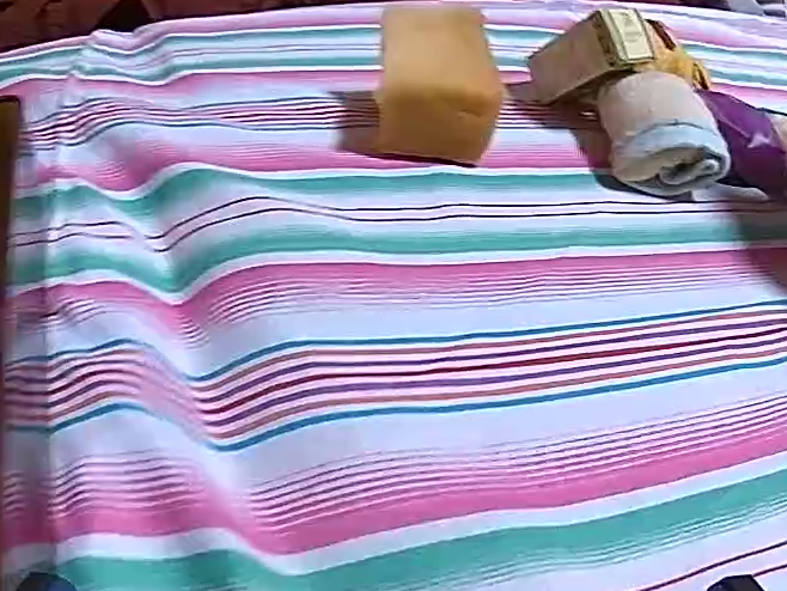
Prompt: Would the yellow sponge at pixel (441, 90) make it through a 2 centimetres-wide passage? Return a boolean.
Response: False

